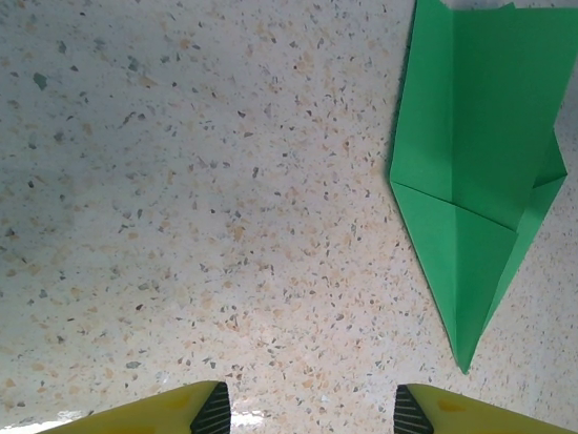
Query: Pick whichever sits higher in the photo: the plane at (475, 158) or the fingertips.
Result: The plane at (475, 158)
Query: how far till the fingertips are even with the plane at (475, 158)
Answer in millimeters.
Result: 145 millimeters
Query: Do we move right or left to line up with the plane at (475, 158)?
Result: Right
